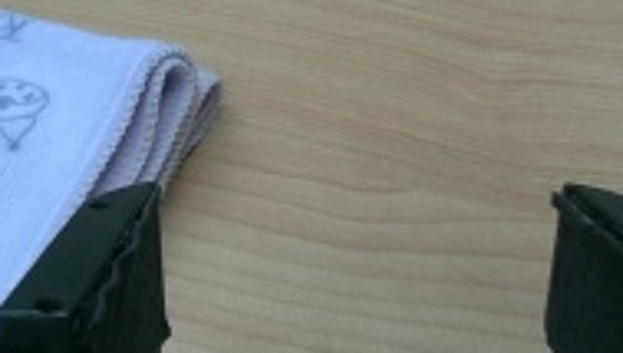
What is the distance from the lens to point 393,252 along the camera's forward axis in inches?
7.01

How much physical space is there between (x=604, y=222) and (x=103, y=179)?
0.11m

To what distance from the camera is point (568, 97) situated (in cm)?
20.9

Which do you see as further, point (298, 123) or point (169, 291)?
point (298, 123)

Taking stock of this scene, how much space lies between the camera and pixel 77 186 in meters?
0.16

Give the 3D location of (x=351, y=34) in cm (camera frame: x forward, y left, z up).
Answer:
(23.2, -1.3, 4.6)

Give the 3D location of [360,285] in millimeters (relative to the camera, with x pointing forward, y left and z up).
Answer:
(172, -12, -26)

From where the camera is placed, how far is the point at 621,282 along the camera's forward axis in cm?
8.2

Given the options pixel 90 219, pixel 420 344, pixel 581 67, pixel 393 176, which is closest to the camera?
pixel 90 219

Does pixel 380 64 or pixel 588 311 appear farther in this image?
pixel 380 64

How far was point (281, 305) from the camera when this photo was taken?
170mm

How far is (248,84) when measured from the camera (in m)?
0.22

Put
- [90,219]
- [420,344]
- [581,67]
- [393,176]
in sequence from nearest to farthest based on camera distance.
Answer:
[90,219] → [420,344] → [393,176] → [581,67]

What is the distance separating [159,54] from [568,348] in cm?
12.2

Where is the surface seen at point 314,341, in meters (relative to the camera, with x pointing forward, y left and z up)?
(0.163, -0.001, -0.038)

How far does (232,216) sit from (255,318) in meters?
0.03

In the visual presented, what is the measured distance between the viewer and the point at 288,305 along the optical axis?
17.0cm

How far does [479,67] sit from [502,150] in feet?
0.11

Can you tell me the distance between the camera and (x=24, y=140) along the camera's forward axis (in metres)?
0.17

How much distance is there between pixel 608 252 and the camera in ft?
0.28

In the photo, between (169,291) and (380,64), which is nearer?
(169,291)

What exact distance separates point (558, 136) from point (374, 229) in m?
0.06

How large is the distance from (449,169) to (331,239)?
39 millimetres
